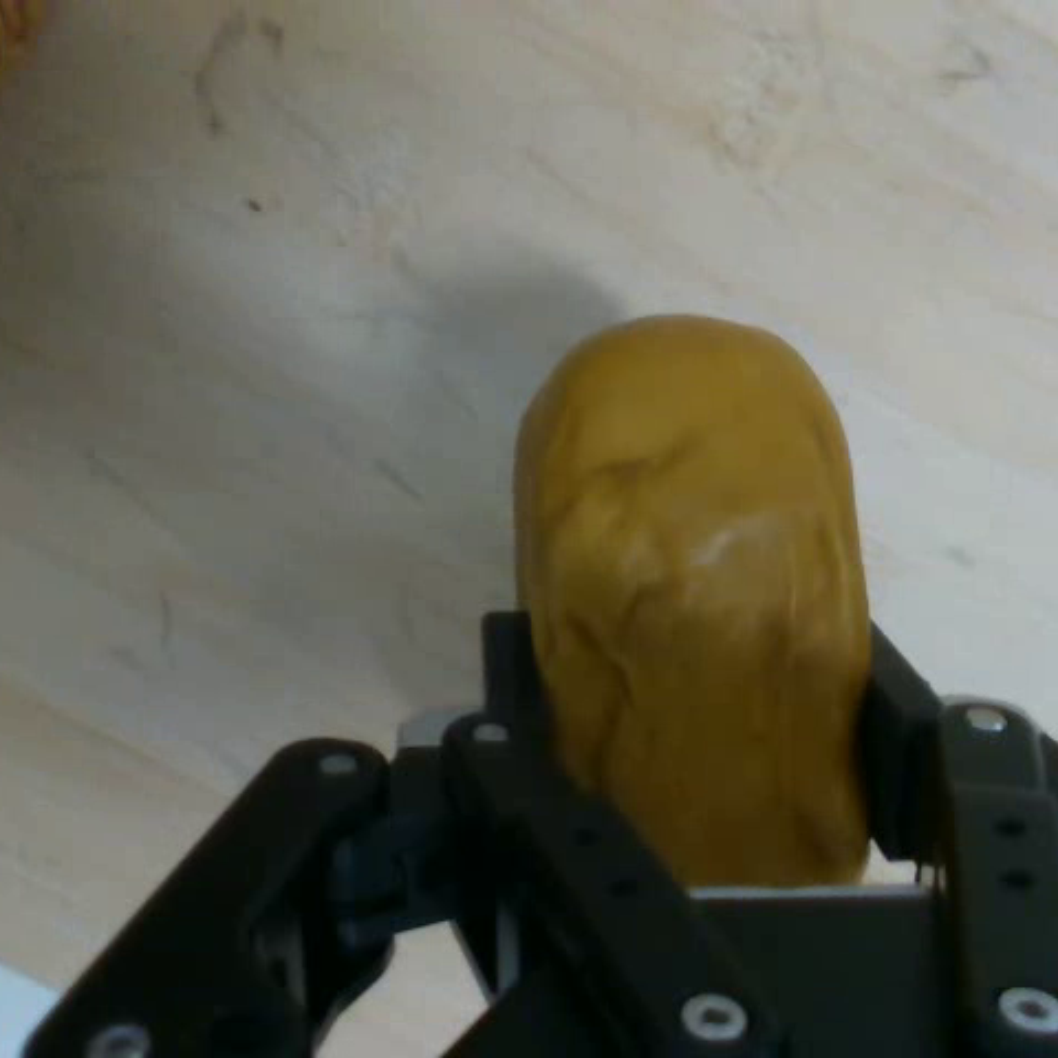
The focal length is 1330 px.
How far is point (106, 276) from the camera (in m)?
0.224
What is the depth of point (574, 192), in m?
0.231
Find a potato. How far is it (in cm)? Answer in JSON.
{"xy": [693, 589], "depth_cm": 16.0}
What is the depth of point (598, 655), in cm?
16.3
